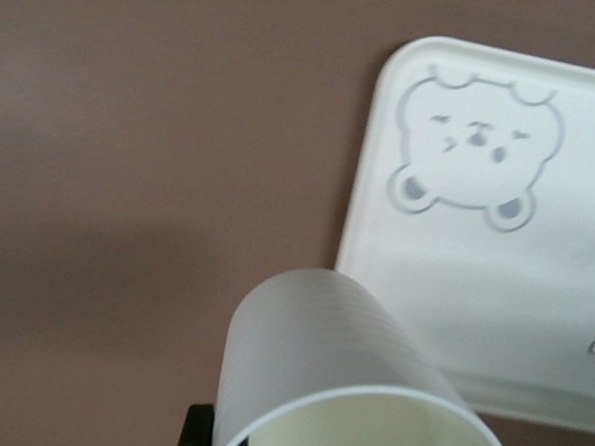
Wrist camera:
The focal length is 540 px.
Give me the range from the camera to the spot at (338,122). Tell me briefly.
The z-distance from the camera to the spot at (338,122) is 33 centimeters.
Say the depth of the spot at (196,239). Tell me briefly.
In this image, the depth of the spot at (196,239) is roughly 34 centimeters.
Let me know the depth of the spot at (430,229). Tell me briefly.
The distance from the camera to the spot at (430,229) is 34 centimeters.
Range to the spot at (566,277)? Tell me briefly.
In camera coordinates, the spot at (566,277) has a depth of 36 centimeters.
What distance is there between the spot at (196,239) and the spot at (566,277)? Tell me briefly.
As the crow flies, the spot at (196,239) to the spot at (566,277) is 24 centimeters.
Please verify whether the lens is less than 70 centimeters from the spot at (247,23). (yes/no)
Yes
